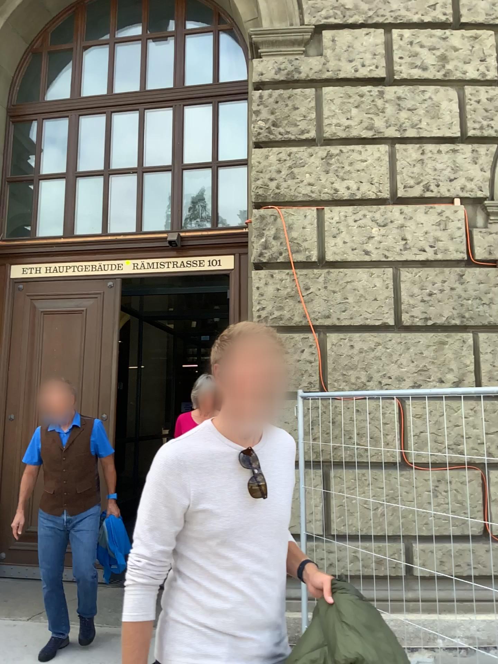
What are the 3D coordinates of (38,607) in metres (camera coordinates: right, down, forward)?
(-1.77, 2.32, 4.64)

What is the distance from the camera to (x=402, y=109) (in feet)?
14.7

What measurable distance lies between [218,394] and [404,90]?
3821 millimetres

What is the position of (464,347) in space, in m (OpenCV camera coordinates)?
(1.61, 0.13, 4.14)

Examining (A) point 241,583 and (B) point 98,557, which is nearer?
(A) point 241,583

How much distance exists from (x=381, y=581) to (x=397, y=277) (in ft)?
7.28

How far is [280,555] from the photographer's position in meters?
1.59

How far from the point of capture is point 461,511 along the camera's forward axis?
13.0 feet

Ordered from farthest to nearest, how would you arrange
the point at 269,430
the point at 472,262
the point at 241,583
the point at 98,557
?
the point at 472,262
the point at 98,557
the point at 269,430
the point at 241,583

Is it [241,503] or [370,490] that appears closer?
[241,503]

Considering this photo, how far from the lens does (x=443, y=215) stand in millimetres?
4332

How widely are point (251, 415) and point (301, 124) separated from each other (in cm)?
350

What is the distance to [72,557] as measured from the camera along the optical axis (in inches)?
144

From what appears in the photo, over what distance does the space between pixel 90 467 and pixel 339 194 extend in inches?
108

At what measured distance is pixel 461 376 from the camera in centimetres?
412

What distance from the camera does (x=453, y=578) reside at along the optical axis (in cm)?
390

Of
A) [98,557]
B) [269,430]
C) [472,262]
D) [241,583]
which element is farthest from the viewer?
[472,262]

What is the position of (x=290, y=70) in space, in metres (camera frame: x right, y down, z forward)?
(0.33, -2.15, 4.57)

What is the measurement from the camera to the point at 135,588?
1.43 meters

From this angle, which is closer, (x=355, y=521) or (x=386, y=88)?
(x=355, y=521)

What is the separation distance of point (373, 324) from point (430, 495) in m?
1.31

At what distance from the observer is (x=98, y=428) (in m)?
3.82

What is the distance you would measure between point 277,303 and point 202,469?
2.82 metres
